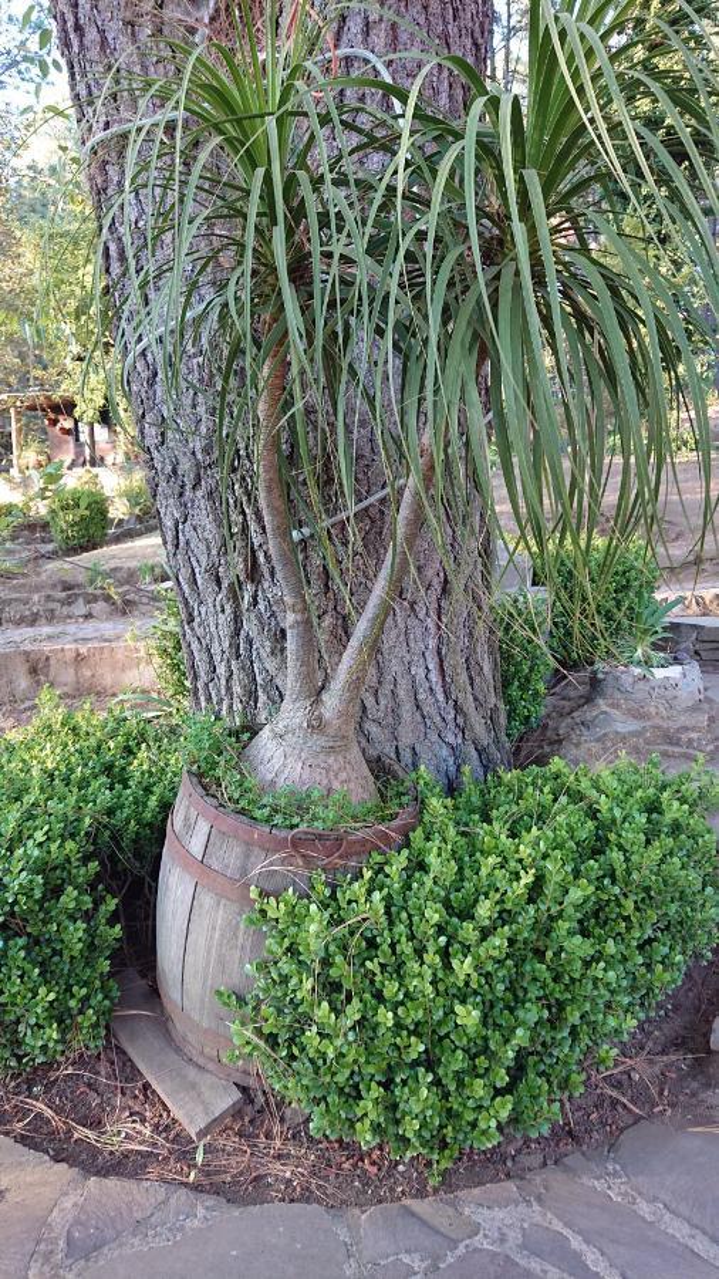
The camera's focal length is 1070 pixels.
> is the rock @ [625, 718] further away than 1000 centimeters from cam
No.
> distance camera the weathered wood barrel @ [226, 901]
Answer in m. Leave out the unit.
2.623
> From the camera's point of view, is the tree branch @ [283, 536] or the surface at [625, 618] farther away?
surface at [625, 618]
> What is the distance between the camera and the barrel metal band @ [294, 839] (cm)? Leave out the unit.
258.7
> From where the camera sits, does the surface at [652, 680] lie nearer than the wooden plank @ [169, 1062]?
No.
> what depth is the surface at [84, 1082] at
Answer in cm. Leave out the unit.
285.2
